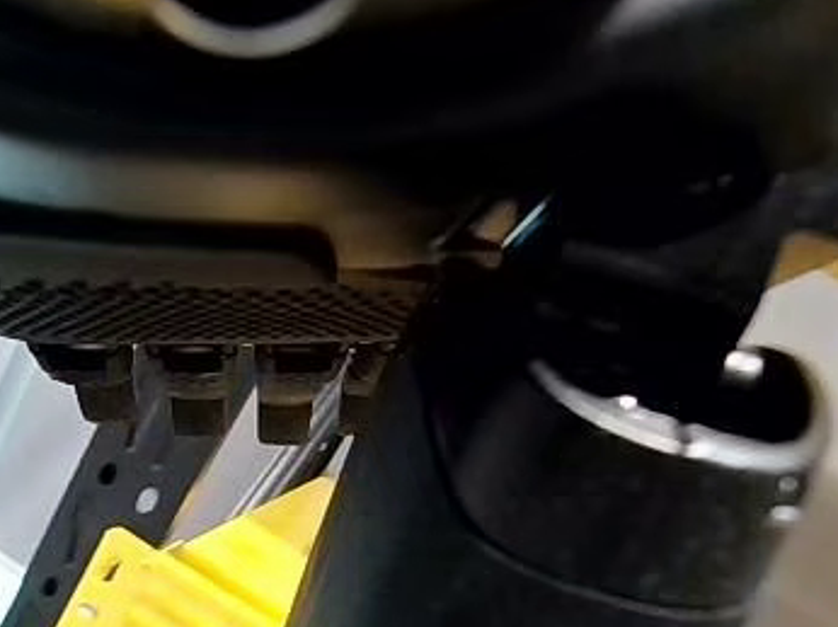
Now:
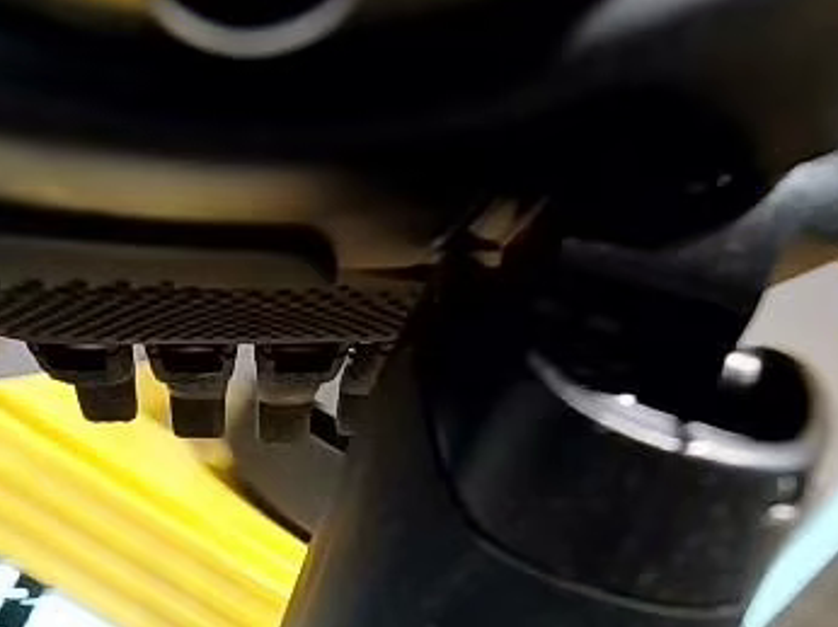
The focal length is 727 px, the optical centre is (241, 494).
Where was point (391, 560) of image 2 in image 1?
on the gripper
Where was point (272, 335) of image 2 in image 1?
on the gripper
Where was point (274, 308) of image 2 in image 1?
on the gripper
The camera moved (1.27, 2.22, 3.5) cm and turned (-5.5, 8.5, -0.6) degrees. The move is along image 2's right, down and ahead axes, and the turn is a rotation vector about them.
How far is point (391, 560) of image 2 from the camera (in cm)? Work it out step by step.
Same point in image 1: it moves with the camera, so can't triangulate
Depth ≈ 6.8 cm
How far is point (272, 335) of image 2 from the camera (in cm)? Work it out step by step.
Same point in image 1: it moves with the camera, so can't triangulate
Depth ≈ 8.8 cm
